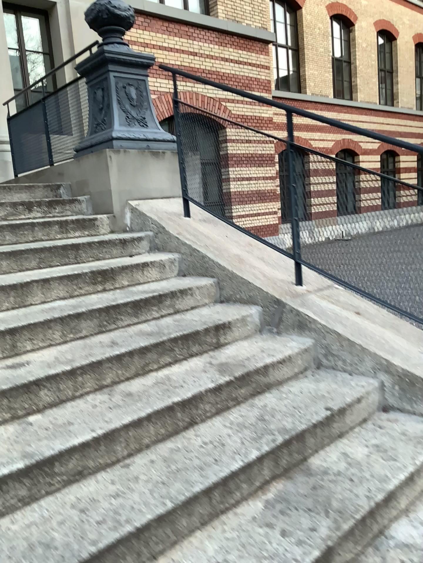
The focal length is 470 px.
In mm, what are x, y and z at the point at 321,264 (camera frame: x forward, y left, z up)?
(2598, -618, 63)

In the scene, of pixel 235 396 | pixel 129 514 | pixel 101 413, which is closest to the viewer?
pixel 129 514

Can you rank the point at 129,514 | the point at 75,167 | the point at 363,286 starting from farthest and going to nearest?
the point at 75,167
the point at 363,286
the point at 129,514

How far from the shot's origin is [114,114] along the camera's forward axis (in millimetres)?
3559

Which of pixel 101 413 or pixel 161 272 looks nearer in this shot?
pixel 101 413

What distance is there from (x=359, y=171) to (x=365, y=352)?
90cm

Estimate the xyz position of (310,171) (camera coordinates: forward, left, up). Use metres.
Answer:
(2.54, -0.54, 0.56)

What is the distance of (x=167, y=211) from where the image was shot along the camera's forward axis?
335 centimetres

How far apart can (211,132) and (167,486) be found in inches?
89.4

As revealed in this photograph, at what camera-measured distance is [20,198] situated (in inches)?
135

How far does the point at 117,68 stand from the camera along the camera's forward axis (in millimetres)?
3541

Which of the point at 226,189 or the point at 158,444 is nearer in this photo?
the point at 158,444

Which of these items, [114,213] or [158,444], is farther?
[114,213]

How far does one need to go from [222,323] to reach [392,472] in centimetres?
103

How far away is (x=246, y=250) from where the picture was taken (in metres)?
2.99

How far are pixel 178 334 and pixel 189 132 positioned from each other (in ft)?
5.31

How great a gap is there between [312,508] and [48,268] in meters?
1.84

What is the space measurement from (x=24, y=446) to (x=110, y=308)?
1.01m

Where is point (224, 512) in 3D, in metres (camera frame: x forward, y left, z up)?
(1.52, -0.05, -0.77)

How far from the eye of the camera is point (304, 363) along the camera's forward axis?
227 cm

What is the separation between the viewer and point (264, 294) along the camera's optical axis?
8.43ft

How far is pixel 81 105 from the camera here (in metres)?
4.41

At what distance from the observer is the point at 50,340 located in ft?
6.86
